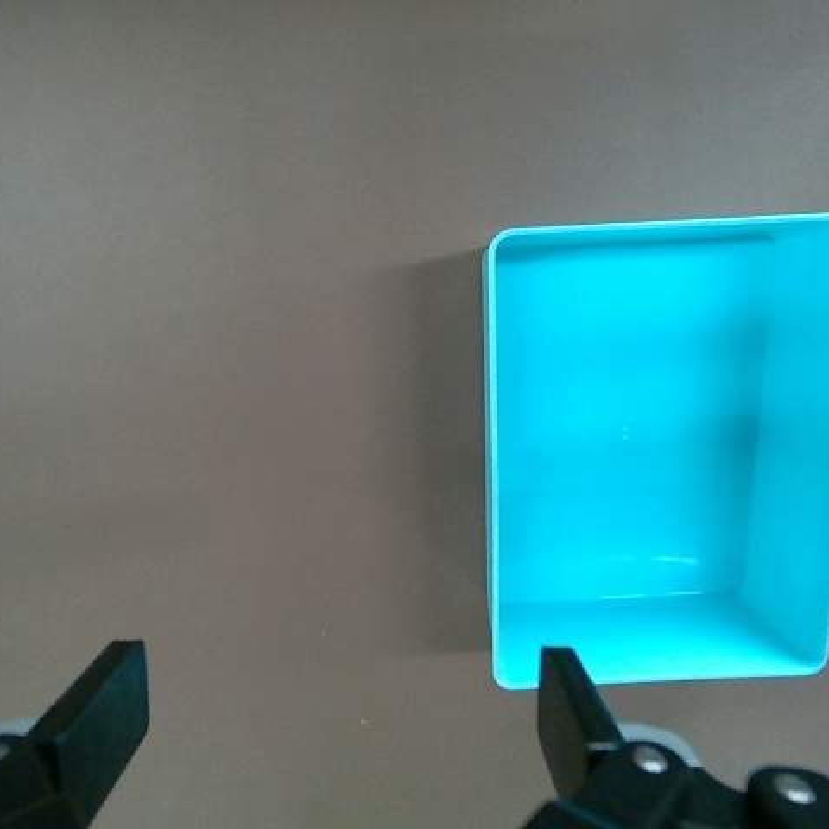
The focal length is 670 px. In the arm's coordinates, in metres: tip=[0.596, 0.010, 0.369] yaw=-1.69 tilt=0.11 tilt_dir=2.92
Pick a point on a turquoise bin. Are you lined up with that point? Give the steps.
Turquoise bin: at (677, 363)
Spot straight below the gripper: (379, 387)
Gap right in the image ≈ 0.234 m
Gap up in the image ≈ 0.016 m
Image right, in the arm's axes = (cos(yaw), sin(yaw)) = (cos(-1.69), sin(-1.69)) = (-0.119, -0.993)
Image up, in the arm's axes = (-sin(yaw), cos(yaw)) = (0.993, -0.119)
Move = gap right × image right + gap up × image up = 0.234 × (-0.119, -0.993) + 0.016 × (0.993, -0.119) = (-0.012, -0.234) m
Target = tip + move = (0.596, 0.010) + (-0.012, -0.234) = (0.584, -0.224) m
Length of the move = √((-0.012)² + (-0.234)²) = 0.234 m
Lined up (within 0.02 m)? 0.234 ≥ 0.02, so no
